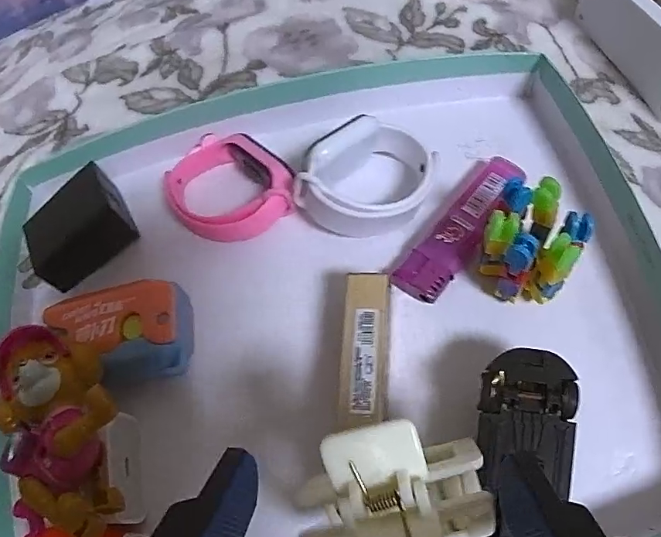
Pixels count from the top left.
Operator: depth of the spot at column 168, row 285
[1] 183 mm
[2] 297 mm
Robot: [1] 183 mm
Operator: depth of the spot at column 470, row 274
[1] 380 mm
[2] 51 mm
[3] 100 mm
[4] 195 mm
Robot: [4] 195 mm
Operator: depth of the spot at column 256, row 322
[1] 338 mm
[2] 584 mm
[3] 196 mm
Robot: [3] 196 mm
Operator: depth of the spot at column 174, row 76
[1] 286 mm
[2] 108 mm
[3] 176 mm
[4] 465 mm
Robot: [1] 286 mm
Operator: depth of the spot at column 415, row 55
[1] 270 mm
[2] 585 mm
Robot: [1] 270 mm
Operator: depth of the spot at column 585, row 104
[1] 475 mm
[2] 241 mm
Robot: [2] 241 mm
